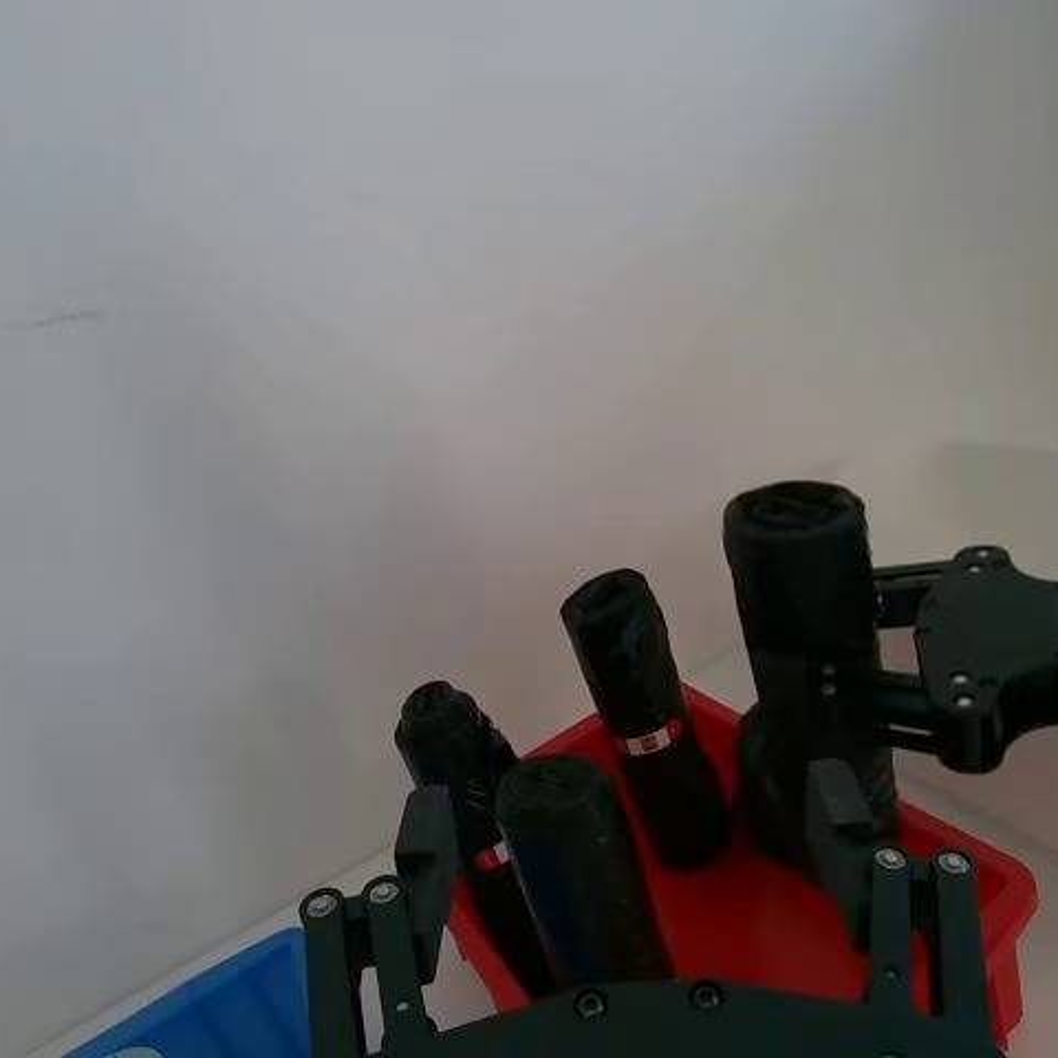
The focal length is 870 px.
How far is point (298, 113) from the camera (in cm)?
44.5
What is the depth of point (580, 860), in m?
0.276
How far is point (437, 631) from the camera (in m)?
0.530
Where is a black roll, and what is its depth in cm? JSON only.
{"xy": [613, 618], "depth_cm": 39.1}
